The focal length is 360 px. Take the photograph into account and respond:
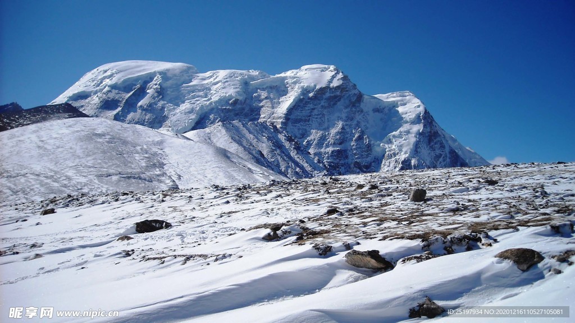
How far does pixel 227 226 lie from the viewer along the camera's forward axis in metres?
11.6

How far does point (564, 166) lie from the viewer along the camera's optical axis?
798 inches

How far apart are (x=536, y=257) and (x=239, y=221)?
9015mm

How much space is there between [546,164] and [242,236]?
2283cm

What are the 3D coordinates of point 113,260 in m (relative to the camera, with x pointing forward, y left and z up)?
(8.72, 4.26, -2.43)

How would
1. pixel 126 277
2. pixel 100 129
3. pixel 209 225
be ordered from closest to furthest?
pixel 126 277 → pixel 209 225 → pixel 100 129

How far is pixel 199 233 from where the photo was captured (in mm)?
11016

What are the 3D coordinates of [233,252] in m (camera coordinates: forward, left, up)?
(8.09, 1.23, -2.07)

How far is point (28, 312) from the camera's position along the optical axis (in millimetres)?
5539

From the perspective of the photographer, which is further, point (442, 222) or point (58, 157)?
point (58, 157)

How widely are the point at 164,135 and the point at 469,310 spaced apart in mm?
70283

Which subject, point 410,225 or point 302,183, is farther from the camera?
point 302,183

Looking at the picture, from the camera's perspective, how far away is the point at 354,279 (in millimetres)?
5734

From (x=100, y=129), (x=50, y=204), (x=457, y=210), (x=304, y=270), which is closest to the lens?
(x=304, y=270)

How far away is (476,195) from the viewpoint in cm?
1227

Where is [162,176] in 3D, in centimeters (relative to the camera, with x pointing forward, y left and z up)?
(4884, 1715, -212)

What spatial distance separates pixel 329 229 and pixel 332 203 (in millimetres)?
4752

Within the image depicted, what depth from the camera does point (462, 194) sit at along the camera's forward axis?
12844mm

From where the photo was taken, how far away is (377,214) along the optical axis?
10391 mm

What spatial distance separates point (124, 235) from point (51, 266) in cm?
351

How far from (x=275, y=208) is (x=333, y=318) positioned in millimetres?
9633

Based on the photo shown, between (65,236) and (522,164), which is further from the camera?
(522,164)

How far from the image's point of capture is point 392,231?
777 cm
